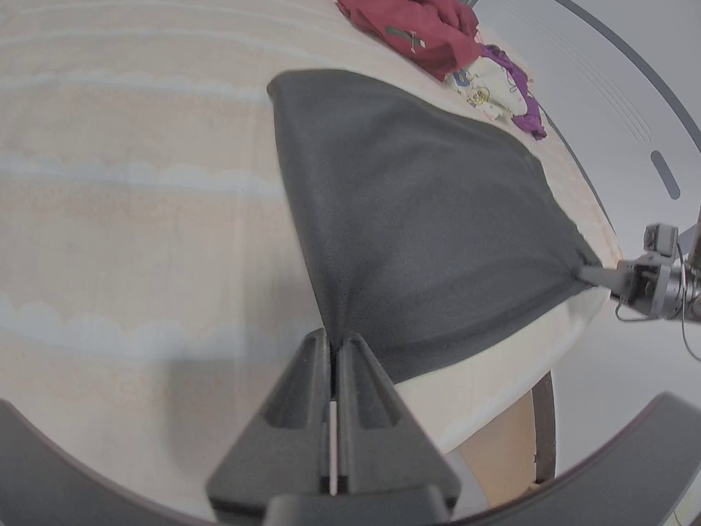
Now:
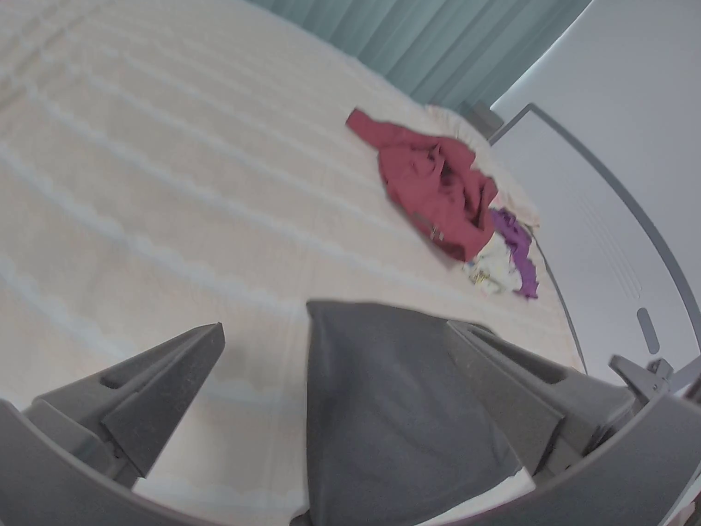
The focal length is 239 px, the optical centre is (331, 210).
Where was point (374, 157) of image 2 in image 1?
[333, 2]
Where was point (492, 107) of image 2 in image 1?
out of view
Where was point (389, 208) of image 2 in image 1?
[358, 33]
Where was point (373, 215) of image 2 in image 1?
[340, 35]
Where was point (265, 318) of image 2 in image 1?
[216, 103]
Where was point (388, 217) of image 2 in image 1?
[358, 38]
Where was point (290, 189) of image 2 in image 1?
[236, 16]
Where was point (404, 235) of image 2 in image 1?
[381, 52]
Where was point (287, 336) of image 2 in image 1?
[248, 118]
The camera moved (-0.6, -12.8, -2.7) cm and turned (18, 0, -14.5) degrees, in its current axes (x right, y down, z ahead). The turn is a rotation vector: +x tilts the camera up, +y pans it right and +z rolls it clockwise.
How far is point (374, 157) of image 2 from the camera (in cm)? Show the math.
Match in image 1: (333, 2)
Lens distortion: too large to triangulate
Depth by eye ~ 46.0 cm
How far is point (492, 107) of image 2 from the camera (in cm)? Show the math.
Match in image 1: out of view, so can't triangulate
Depth by eye ~ 139.7 cm
